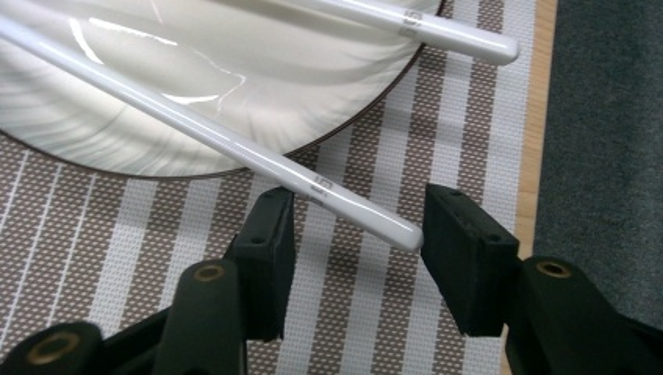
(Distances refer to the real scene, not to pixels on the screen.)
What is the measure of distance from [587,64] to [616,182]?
0.305 m

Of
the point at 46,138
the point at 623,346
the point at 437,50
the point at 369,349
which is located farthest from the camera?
the point at 437,50

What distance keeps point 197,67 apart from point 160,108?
31mm

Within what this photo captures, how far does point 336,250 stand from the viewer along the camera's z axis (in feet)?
0.421

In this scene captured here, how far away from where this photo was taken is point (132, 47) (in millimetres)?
127

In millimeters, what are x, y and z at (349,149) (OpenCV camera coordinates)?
(7, -15, 135)

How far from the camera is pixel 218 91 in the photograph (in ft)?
0.416

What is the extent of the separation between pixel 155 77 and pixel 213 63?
0.022 m

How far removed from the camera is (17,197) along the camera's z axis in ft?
0.401

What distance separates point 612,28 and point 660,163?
1.203 feet

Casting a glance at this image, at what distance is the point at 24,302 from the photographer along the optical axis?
11.7cm

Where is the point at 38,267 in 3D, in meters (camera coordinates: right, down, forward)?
(-0.103, 0.029, 0.119)

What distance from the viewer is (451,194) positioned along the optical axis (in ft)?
0.295

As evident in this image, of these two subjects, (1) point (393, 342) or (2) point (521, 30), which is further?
(2) point (521, 30)

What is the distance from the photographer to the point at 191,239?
125mm

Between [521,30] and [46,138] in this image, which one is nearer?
[46,138]

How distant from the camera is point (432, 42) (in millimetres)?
106
